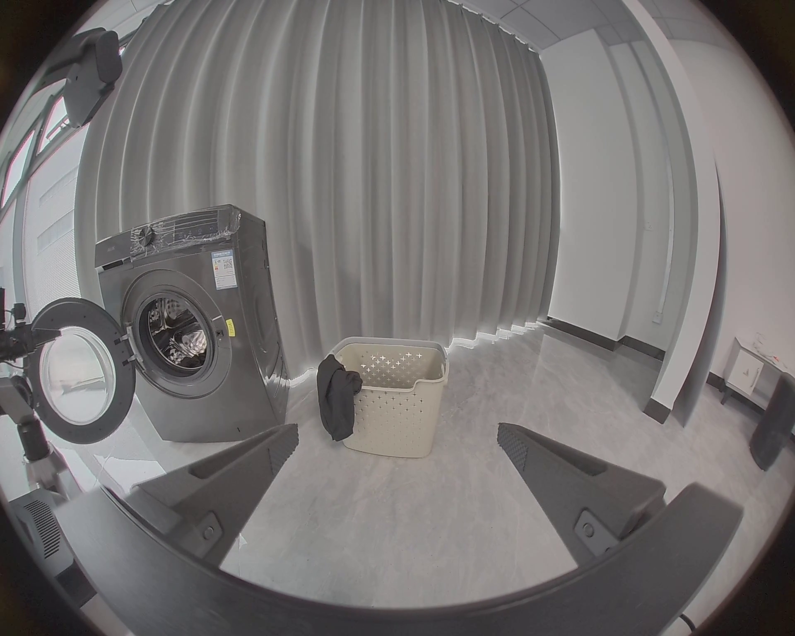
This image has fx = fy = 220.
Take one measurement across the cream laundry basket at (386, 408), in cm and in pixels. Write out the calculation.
True span ≈ 41.9 cm
Opposite edges: (384, 455), (391, 339)
Apparent span = √((391 − 384)² + (455 − 339)²) = 116 px
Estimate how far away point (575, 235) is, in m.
1.488
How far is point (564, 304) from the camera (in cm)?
171.0
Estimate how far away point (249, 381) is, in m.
0.618
